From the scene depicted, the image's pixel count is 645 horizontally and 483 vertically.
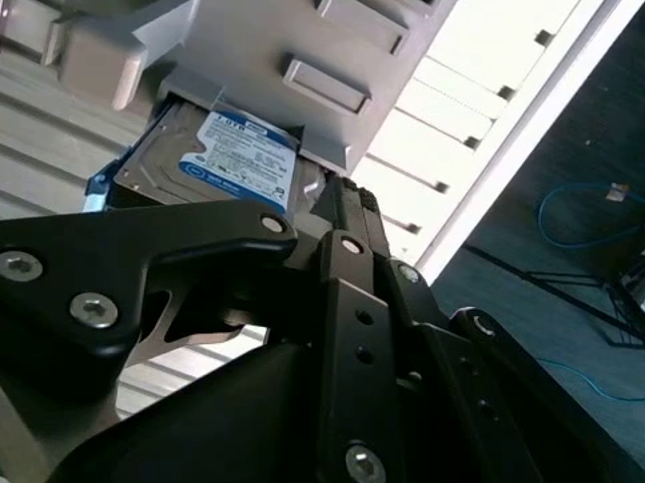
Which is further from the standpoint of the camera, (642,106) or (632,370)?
(632,370)

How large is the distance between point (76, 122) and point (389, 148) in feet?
0.74

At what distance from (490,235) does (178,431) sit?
1.41 m

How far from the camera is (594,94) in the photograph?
1.20 m

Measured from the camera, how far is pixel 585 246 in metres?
1.41

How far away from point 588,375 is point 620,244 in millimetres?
476

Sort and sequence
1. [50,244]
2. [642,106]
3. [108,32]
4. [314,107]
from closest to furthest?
[50,244] → [108,32] → [314,107] → [642,106]

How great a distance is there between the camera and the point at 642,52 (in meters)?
1.15

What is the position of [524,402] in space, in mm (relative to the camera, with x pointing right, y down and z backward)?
(39, 31, -102)

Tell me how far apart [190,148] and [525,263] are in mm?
1328

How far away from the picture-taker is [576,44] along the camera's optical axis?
1.134ft

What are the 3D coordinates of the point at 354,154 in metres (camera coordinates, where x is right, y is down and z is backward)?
(0.023, -0.062, -0.378)

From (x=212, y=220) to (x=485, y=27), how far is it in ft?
0.97

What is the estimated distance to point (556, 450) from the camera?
0.311 feet

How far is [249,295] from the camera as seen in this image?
0.11 m

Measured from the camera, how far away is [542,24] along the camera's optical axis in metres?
0.34

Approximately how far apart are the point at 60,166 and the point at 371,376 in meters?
0.38

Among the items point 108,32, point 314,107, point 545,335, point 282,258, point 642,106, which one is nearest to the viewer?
point 282,258

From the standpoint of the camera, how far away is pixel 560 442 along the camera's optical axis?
0.10 metres

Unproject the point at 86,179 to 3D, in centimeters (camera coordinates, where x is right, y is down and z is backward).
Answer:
(-18.0, -4.7, -39.7)

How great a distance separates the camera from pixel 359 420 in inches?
2.82

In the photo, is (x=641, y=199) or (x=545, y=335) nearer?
(x=641, y=199)

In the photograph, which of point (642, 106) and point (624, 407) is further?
point (624, 407)
